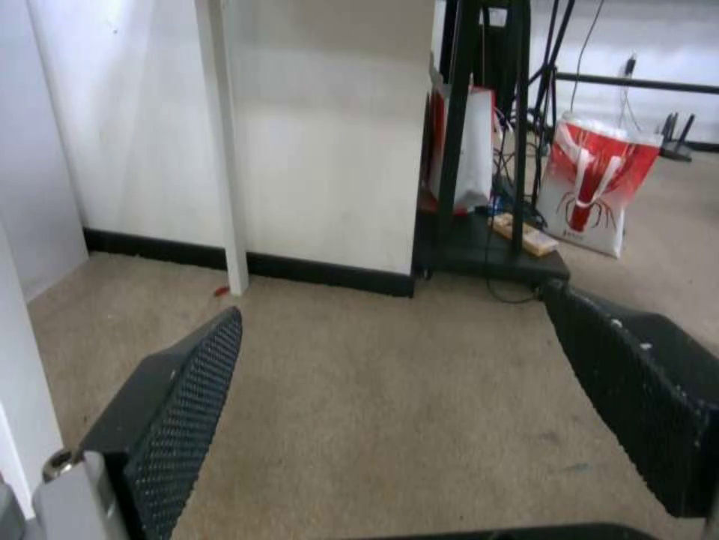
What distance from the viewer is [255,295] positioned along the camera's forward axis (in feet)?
3.00

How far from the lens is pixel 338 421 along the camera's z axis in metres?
0.65

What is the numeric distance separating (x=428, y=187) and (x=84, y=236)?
3.293 ft

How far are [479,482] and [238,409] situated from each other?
42.1 centimetres

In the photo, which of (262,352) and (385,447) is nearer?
(385,447)

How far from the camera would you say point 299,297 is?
92.1 centimetres

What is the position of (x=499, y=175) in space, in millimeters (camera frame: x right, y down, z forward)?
(541, -297, 1405)

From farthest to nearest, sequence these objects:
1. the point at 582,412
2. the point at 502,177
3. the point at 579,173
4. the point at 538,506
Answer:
the point at 502,177 > the point at 579,173 > the point at 582,412 > the point at 538,506

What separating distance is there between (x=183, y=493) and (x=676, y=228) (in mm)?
1947

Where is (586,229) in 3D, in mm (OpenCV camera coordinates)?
(772, -122, 1231)

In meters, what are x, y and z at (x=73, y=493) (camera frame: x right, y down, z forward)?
(-0.048, 0.027, 0.060)

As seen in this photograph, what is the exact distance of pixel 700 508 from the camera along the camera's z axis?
6.8cm

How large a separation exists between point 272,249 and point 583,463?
75.5 centimetres

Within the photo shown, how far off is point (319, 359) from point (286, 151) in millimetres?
376

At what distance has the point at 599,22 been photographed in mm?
2417

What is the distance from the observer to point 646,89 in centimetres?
246.7

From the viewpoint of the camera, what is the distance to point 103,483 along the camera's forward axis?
0.212 ft

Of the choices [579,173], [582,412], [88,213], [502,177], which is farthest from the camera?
[502,177]

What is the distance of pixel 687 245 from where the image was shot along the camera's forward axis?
1.35 meters

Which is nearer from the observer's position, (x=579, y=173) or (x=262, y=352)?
(x=262, y=352)

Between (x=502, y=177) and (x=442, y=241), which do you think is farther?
(x=502, y=177)

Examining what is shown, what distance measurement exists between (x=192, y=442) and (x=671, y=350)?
0.11m

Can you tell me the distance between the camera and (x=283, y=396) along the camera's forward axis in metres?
0.69
